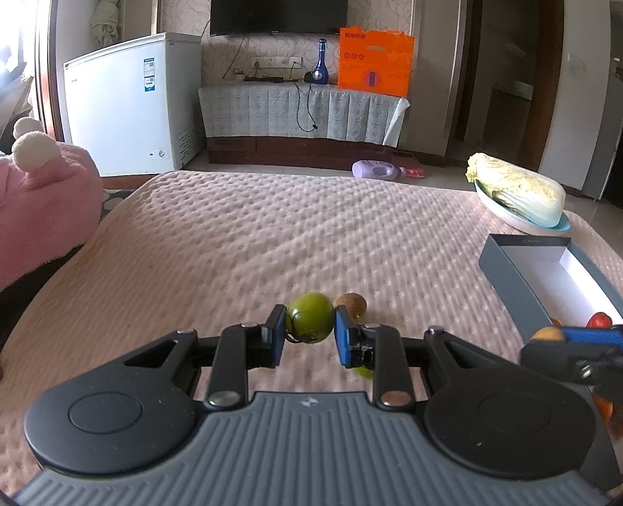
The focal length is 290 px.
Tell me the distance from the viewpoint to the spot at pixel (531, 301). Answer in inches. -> Roughly 8.0 in.
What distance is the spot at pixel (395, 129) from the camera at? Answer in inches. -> It's roughly 60.5 in from the lens.
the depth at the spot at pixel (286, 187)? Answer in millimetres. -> About 429 mm.
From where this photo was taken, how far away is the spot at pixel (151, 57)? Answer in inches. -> It's roughly 44.6 in from the lens.
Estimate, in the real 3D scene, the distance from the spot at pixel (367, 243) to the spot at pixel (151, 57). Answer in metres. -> The distance is about 1.569 m.
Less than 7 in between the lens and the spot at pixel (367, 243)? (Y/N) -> N
